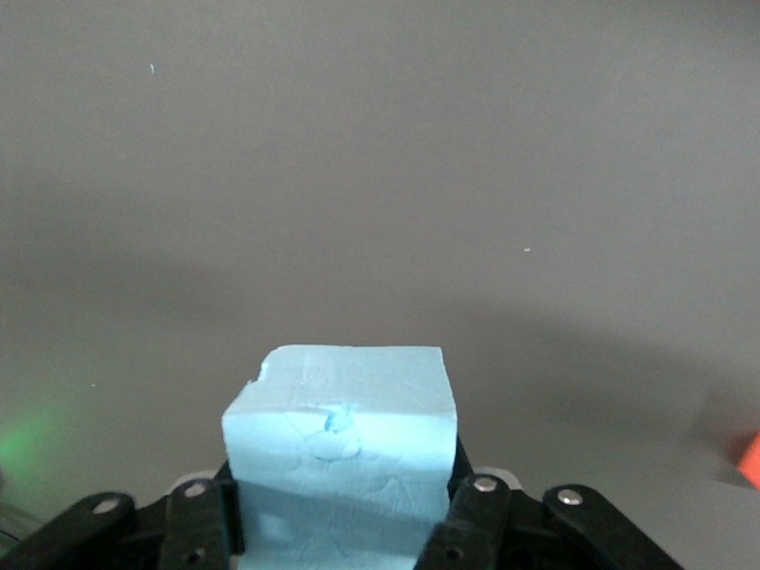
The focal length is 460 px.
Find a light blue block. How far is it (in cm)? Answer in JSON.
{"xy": [341, 434], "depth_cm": 11.6}
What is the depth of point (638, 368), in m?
0.489
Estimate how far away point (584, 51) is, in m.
0.408
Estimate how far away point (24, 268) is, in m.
0.501
